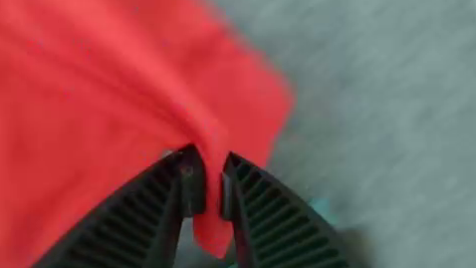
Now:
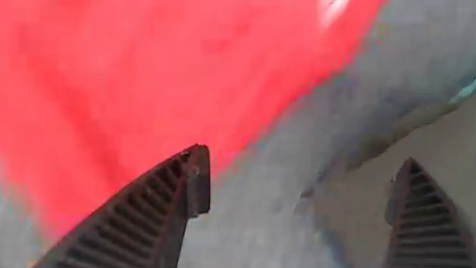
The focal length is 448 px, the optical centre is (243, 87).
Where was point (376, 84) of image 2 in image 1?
hidden
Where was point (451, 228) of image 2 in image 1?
on the gripper
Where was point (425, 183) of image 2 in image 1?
on the gripper
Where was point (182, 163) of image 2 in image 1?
on the gripper
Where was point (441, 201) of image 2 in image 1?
on the gripper
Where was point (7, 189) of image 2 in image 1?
out of view
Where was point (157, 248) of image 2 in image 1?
on the gripper
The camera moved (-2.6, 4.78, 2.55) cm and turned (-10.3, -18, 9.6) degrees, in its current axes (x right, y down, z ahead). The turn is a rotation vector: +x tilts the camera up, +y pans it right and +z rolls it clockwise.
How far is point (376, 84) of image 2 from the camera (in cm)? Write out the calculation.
In image 1: hidden, so can't triangulate
Depth by eye ≈ 24.1 cm
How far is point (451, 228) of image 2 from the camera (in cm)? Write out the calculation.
In image 1: it moves with the camera, so can't triangulate
Depth by eye ≈ 9.7 cm
